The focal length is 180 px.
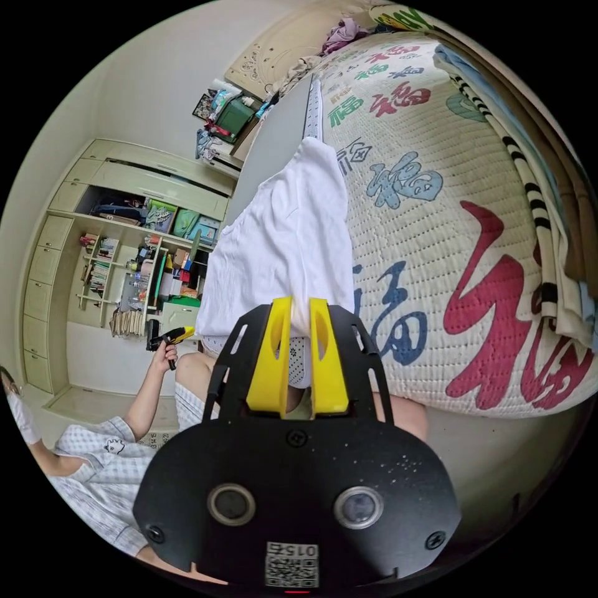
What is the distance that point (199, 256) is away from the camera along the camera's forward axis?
84.42 inches

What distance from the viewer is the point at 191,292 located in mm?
2389

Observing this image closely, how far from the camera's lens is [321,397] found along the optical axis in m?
0.063

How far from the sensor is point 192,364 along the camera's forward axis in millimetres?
554

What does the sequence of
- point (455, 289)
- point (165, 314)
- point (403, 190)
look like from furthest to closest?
point (165, 314) → point (403, 190) → point (455, 289)

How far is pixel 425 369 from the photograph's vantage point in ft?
0.437

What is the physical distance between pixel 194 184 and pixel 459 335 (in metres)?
3.284

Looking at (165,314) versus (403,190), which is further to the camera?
(165,314)

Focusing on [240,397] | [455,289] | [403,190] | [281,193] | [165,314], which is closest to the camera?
[240,397]

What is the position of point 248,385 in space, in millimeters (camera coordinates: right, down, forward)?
(-22, 32, 66)

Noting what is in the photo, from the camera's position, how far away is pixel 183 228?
2080 millimetres

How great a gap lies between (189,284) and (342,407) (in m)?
3.018

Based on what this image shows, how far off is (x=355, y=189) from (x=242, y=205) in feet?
1.620

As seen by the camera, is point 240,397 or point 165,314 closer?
point 240,397

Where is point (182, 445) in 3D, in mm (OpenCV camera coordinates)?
(-39, 45, 38)

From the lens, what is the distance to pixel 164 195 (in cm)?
177.4

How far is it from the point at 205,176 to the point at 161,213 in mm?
920

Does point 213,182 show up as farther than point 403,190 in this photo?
Yes

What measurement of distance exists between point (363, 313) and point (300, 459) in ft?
0.547

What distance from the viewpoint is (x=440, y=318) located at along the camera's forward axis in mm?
127

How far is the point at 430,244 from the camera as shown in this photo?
0.138m

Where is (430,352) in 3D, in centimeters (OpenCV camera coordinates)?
(11.4, 4.1, 13.0)

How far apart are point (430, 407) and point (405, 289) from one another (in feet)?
0.451
